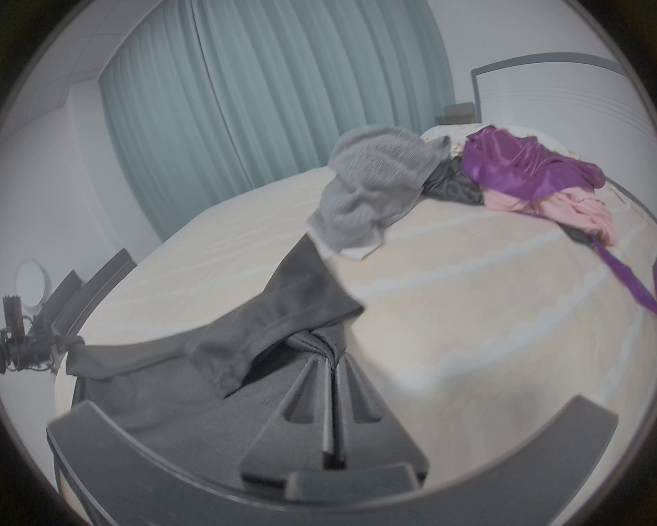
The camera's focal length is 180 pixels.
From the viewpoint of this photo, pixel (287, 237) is 28 centimeters away.
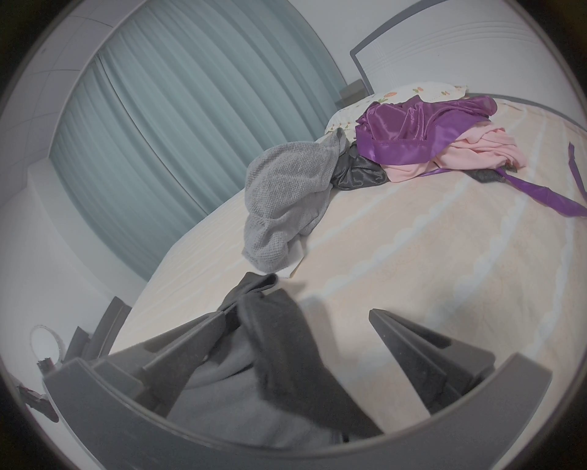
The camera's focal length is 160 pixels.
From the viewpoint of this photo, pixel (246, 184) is 27 centimeters away.
